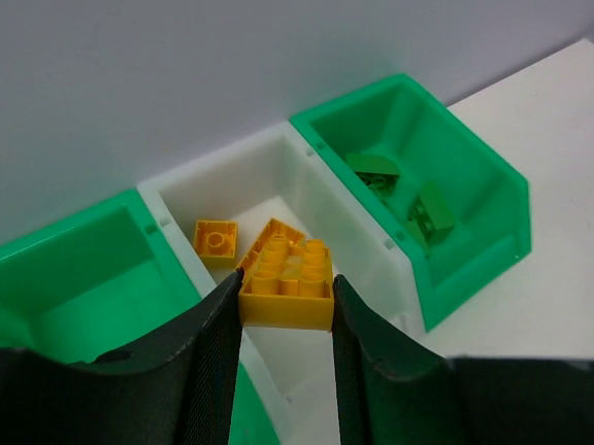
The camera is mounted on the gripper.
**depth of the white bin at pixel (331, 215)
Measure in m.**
0.295 m

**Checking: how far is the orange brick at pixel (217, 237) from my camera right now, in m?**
0.312 m

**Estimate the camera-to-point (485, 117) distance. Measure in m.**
0.442 m

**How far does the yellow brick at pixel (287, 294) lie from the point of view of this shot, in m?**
0.136 m

